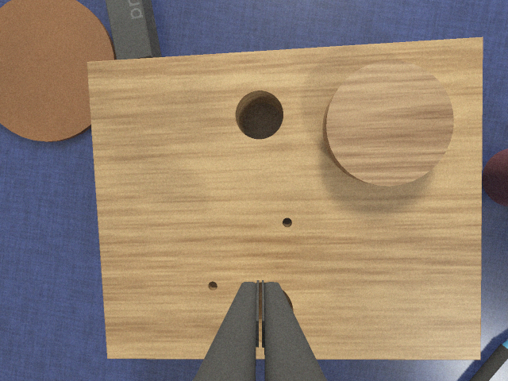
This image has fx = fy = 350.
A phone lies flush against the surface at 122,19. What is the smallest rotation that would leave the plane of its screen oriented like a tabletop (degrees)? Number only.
0
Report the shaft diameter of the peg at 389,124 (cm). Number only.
5
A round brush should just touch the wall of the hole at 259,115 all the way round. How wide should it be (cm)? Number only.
2
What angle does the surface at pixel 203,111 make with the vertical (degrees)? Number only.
90
